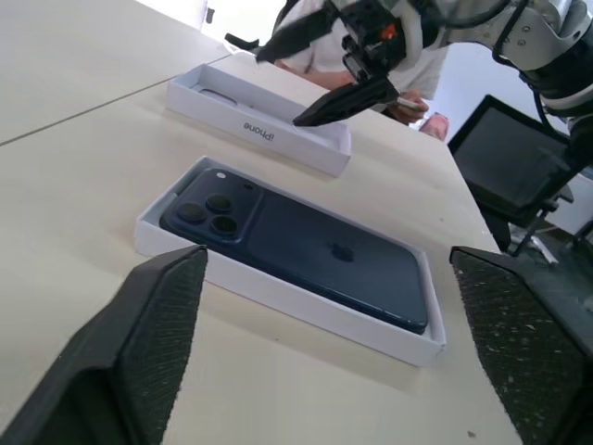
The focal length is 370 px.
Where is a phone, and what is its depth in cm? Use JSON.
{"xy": [246, 222], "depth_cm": 22.1}
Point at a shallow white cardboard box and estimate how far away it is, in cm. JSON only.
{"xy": [239, 278], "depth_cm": 19.8}
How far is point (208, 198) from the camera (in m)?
0.224
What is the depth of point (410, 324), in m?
0.206
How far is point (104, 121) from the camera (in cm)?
29.6
